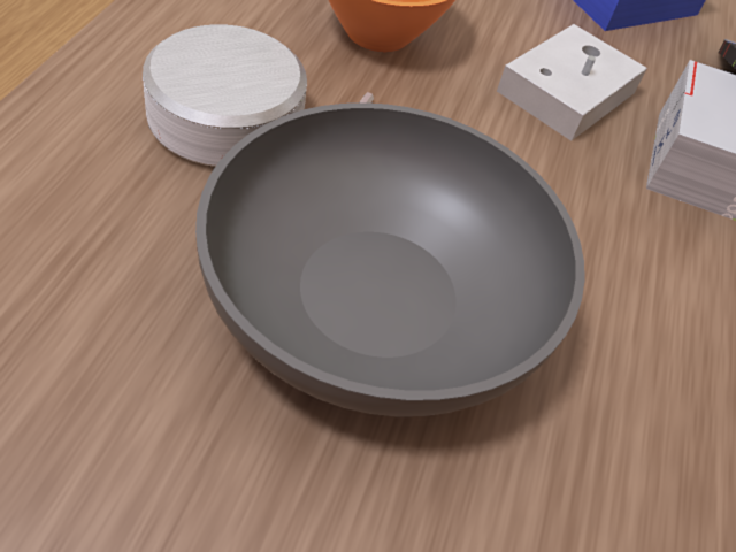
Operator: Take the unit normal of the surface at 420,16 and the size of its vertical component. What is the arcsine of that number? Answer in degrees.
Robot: 23
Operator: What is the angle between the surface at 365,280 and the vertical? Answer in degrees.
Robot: 90
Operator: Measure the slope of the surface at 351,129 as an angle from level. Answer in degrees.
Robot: 76
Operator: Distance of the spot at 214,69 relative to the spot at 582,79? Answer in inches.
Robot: 9
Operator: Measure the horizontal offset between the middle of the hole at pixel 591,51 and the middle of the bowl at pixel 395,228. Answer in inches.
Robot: 9
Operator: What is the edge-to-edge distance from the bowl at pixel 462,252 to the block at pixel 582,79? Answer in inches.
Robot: 4
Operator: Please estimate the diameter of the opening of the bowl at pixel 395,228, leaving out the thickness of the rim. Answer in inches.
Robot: 6
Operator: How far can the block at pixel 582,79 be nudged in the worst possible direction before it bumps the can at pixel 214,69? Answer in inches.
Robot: 5
